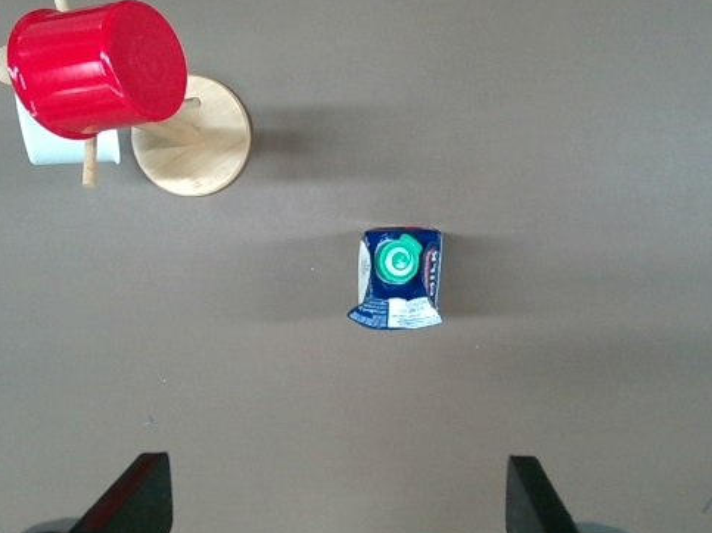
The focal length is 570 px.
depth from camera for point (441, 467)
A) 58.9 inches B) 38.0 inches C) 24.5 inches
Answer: C)
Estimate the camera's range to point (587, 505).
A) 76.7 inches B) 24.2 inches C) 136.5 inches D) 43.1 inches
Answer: B)
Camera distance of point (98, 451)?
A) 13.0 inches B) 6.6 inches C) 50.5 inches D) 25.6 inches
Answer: D)
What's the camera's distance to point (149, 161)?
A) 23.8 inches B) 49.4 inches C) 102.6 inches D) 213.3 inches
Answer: A)
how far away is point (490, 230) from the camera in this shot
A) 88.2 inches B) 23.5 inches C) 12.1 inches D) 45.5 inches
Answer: B)
